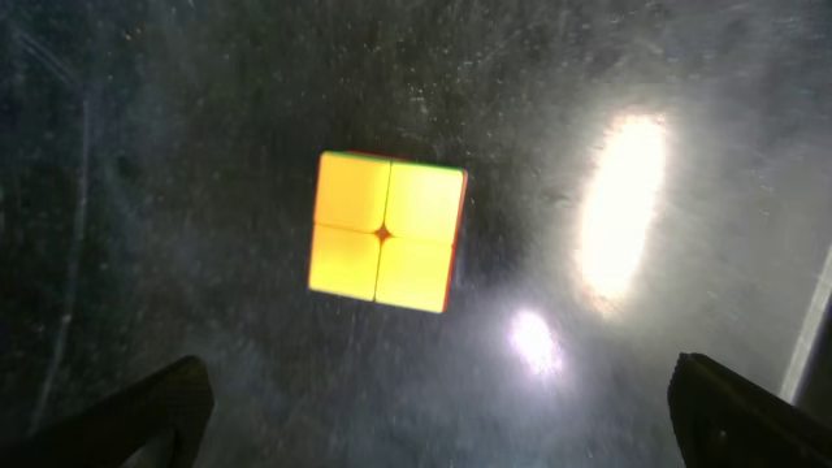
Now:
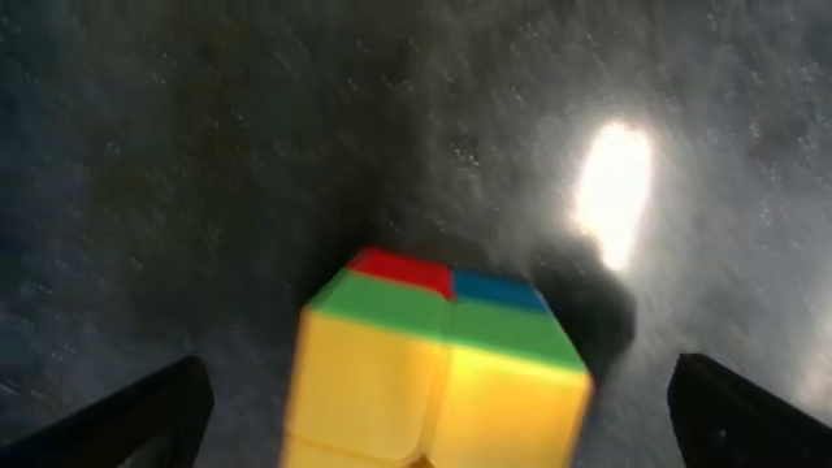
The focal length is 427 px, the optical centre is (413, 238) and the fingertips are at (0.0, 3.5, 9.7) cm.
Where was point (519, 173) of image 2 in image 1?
[450, 97]
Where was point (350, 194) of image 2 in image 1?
[346, 117]
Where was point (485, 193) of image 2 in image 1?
[429, 110]
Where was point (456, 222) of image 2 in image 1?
[412, 129]
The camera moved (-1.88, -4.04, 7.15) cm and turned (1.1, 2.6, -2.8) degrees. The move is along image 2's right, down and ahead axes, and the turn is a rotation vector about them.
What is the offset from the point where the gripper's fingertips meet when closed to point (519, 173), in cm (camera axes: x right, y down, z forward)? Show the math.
Same point in image 1: (450, 97)
Lens distortion: small
With the camera's turn undone = (450, 97) rotated by (-1.1, -2.6, 2.8) degrees = (437, 108)
Parallax in x = 437 - 519 = -82 px
Pixels from centre = 437 - 413 = 24 px
Depth = (focal length × move right - pixels from centre × move ahead) / parallax = (427 × (-1.88) - 24 × 7.15) / (-82) = (-802.76 - 171.6) / (-82) = -974.36 / (-82) = 11.9 cm
Right of the camera = (x - centre x) × depth / focal length = (519 - 413) × 11.9 / 427 = 3.0 cm
Down from the camera = (y - centre y) × depth / focal length = (173 - 238) × 11.9 / 427 = -1.8 cm
From the fingertips = (right, down, depth) - fingertips = (3.0, -1.8, 11.9) - (0.0, 3.5, 9.7) = (3.0, -5.3, 2.2) cm
Between the fingers? no
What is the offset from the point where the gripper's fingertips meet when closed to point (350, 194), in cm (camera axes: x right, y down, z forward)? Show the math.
Same point in image 1: (346, 117)
Lens distortion: small
With the camera's turn undone = (346, 117) rotated by (-1.1, -2.6, 2.8) degrees = (332, 121)
Parallax in y = 121 - 194 = -73 px
Pixels from centre = 121 - 238 = -117 px
Depth = (focal length × move down - pixels from centre × move ahead) / parallax = (427 × (-4.04) - (-117) × 7.15) / (-73) = (-1725.08 - (-836.55)) / (-73) = -888.53 / (-73) = 12.2 cm
Right of the camera = (x - centre x) × depth / focal length = (350 - 413) × 12.2 / 427 = -1.8 cm
Down from the camera = (y - centre y) × depth / focal length = (194 - 238) × 12.2 / 427 = -1.3 cm
From the fingertips = (right, down, depth) - fingertips = (-1.8, -1.3, 12.2) - (0.0, 3.5, 9.7) = (-1.8, -4.8, 2.5) cm
Between the fingers? no
